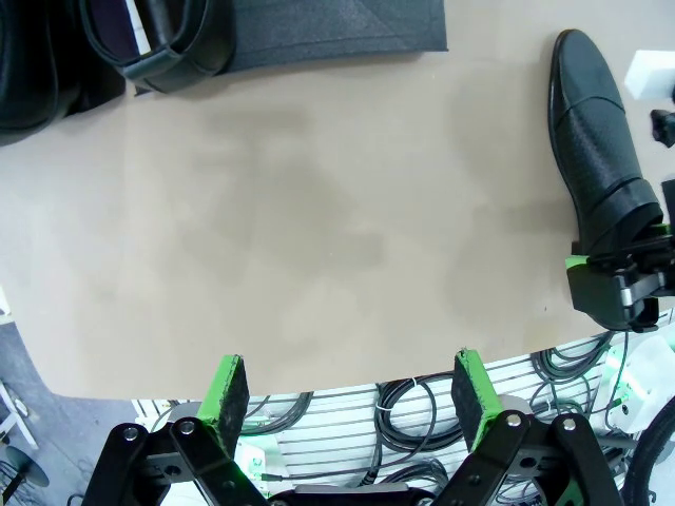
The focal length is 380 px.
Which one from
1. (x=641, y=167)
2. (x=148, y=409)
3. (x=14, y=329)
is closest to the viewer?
(x=641, y=167)

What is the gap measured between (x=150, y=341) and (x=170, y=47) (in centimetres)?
29.9

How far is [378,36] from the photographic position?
213mm

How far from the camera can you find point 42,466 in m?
1.651

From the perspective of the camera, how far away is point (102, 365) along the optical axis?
35.5 centimetres

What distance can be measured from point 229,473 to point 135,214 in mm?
288

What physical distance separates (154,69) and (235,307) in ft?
0.776

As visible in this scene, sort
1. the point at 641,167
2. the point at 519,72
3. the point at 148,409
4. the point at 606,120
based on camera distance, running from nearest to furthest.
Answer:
the point at 606,120, the point at 519,72, the point at 641,167, the point at 148,409

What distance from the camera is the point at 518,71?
0.905 ft

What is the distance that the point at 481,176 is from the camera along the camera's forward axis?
0.305m

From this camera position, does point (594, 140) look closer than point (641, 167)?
Yes

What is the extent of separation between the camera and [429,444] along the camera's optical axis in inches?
22.11

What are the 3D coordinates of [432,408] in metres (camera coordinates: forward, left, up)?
(0.544, -0.147, -0.233)

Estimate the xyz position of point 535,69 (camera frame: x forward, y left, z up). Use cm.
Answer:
(27.5, -17.4, 16.5)

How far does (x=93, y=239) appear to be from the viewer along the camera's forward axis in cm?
31.0

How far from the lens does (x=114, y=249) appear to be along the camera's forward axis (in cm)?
31.4

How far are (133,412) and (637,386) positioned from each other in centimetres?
183.3

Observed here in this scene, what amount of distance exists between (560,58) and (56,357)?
0.601 m

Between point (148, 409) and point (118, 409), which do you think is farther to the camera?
point (118, 409)

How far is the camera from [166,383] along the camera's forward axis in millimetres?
362

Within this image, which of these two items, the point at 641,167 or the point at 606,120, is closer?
the point at 606,120

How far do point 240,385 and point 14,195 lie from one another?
35.9cm

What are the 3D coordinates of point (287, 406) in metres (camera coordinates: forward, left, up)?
(0.538, 0.075, -0.223)
